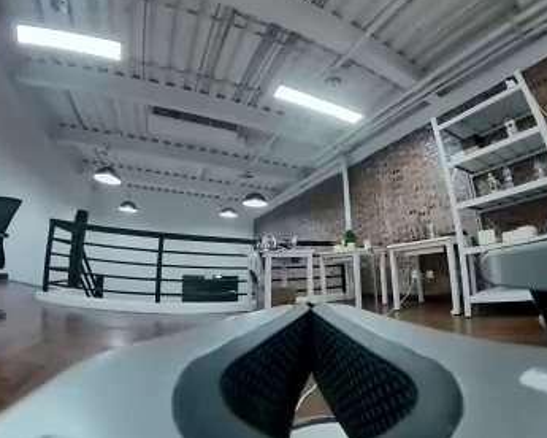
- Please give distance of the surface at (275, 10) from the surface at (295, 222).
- Approximately 15.8 feet
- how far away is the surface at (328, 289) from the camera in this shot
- Approximately 13.2 feet
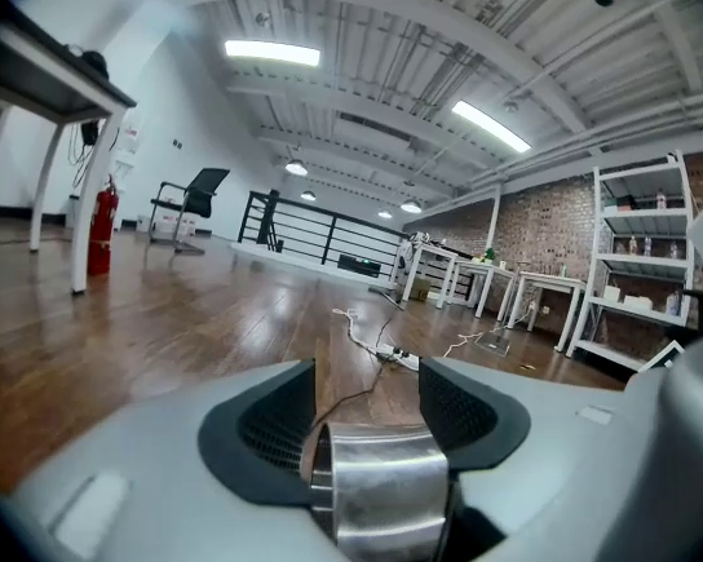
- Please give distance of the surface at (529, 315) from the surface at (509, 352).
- Approximately 5.9 feet
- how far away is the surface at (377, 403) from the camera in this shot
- Approximately 1.7 feet
